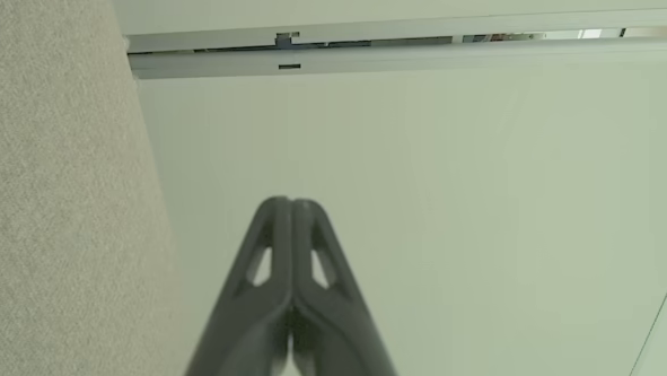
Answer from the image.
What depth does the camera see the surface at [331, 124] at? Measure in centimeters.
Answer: Roughly 92.0 centimeters
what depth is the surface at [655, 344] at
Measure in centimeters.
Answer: Roughly 124.5 centimeters
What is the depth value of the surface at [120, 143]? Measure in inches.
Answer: Roughly 15.4 inches
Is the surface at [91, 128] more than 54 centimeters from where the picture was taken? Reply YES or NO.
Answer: NO
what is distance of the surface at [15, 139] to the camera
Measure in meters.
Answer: Roughly 0.246 meters
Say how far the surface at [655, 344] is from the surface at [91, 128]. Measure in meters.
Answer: Roughly 1.293 meters
